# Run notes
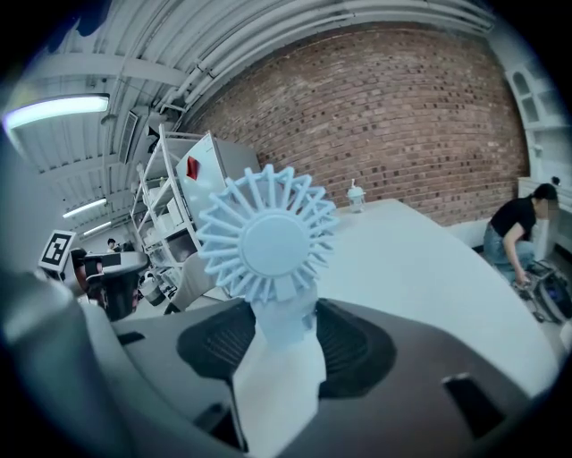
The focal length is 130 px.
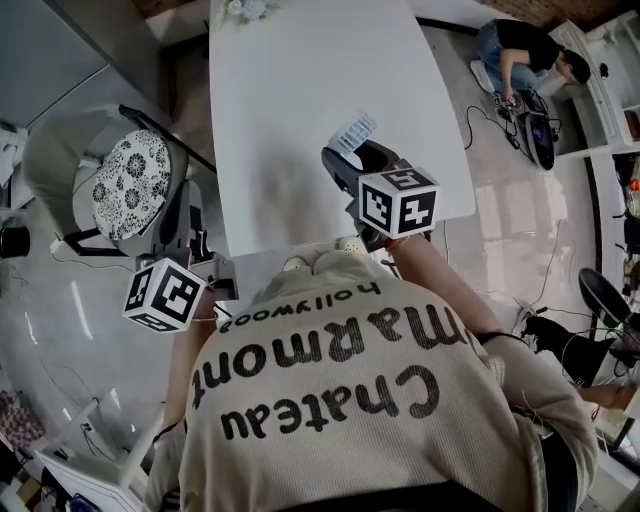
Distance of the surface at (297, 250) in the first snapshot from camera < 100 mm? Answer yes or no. yes
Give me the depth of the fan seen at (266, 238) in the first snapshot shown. 76 mm
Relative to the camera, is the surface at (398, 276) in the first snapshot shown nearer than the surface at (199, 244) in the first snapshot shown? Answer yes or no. yes
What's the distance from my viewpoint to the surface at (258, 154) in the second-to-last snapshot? 1259 mm
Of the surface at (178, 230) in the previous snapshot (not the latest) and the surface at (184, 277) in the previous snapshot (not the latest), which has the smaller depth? the surface at (184, 277) in the previous snapshot (not the latest)
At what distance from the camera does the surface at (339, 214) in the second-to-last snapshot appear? 860 mm
